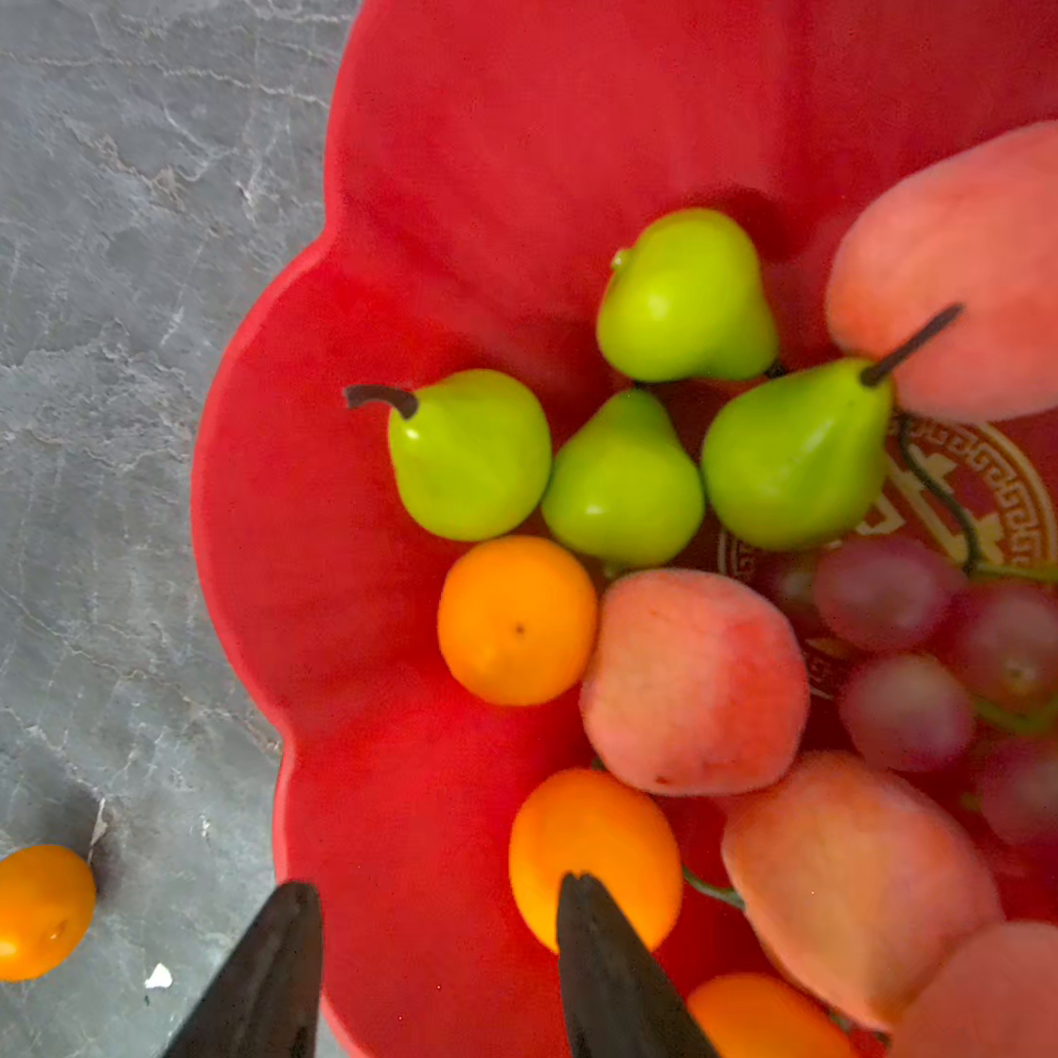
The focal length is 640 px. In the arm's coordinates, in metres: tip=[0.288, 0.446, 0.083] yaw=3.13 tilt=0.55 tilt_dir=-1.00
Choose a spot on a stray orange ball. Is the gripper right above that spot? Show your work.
Stray orange ball: pixel (590, 824)
Where the gripper would land: (496, 790)
Offset right in the image ≈ 0.021 m
Offset up in the image ≈ 0.001 m
Image right, in the arm's axes = (cos(yaw), sin(yaw)) = (cos(3.13), sin(3.13)) = (-1.000, 0.012)
Image up, in the arm's axes = (-sin(yaw), cos(yaw)) = (-0.012, -1.000)
Move = offset right * image right + offset up * image up = 0.021 * (-1.000, 0.012) + 0.001 * (-0.012, -1.000) = (-0.021, -0.001) m
Goal = tip + move = (0.288, 0.446) + (-0.021, -0.001) = (0.267, 0.445) m
Length of the move = sqrt((-0.021)^2 + (-0.001)^2) = 0.021 m
Lined up (within 0.02 m)? 0.021 >= 0.02, so no
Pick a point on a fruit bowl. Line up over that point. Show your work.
Fruit bowl: pixel (540, 114)
Where the gripper would land: (496, 790)
Offset right in the image ≈ 0.012 m
Offset up in the image ≈ 0.125 m
Image right, in the arm's axes = (cos(yaw), sin(yaw)) = (cos(3.13), sin(3.13)) = (-1.000, 0.012)
Image up, in the arm's axes = (-sin(yaw), cos(yaw)) = (-0.012, -1.000)
Move = offset right * image right + offset up * image up = 0.012 * (-1.000, 0.012) + 0.125 * (-0.012, -1.000) = (-0.013, -0.125) m
Goal = tip + move = (0.288, 0.446) + (-0.013, -0.125) = (0.275, 0.321) m
Length of the move = sqrt((-0.013)^2 + (-0.125)^2) = 0.126 m
Already lined up (within 0.02 m)? 0.126 >= 0.02, so no
